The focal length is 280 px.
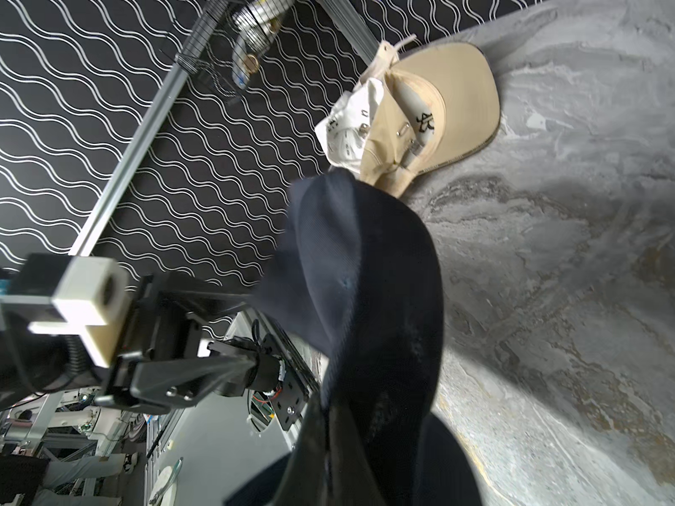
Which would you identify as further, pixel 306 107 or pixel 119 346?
pixel 306 107

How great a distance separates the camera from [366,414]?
0.087 metres

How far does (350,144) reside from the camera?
2.108 ft

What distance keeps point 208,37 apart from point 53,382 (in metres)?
0.648

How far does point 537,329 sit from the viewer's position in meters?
0.307

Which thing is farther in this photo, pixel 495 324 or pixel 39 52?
pixel 39 52

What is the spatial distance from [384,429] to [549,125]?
45.4 cm

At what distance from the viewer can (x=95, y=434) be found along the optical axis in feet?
3.568

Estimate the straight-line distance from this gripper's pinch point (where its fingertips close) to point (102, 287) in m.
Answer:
0.170

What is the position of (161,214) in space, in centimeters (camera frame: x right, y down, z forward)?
(-41.0, -8.3, 64.3)

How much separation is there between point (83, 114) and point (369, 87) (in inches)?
22.30

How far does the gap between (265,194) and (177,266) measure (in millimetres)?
279

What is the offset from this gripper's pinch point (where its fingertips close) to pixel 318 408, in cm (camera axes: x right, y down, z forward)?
(-0.4, -0.6, -1.2)

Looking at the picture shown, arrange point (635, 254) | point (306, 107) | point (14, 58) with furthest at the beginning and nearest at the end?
point (306, 107) → point (14, 58) → point (635, 254)

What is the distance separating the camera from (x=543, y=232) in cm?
33.9

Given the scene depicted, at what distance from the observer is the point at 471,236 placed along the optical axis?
0.402m

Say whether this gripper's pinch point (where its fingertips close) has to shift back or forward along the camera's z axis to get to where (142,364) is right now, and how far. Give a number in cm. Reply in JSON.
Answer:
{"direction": "forward", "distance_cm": 11.5}

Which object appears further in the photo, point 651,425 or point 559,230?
point 559,230

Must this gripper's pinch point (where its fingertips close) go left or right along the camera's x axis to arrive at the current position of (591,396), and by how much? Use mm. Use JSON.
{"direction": "right", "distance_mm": 228}

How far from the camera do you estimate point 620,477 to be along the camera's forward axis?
23.3 centimetres

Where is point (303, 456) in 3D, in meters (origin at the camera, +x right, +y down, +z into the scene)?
(-0.008, 0.045, 0.067)

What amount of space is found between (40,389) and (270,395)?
386 mm

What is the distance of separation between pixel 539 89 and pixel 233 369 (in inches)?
20.76

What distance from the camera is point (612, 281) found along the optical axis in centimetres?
28.1

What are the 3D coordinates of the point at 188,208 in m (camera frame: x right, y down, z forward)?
(-0.360, -0.101, 0.672)

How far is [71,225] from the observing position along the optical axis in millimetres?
559

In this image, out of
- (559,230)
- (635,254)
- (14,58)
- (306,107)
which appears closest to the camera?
(635,254)
